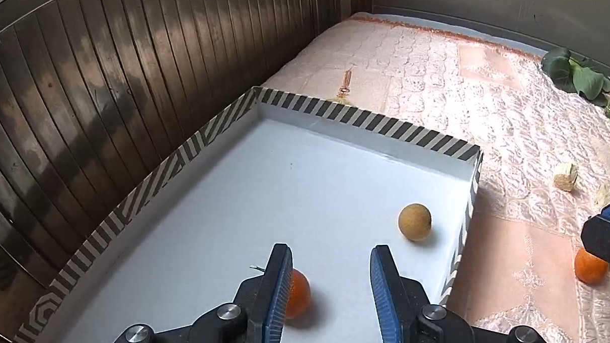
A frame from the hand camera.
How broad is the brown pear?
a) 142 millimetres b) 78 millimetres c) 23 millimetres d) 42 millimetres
c

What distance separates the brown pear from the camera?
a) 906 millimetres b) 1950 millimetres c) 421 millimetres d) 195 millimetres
d

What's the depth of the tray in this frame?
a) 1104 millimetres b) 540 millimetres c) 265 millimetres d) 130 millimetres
c

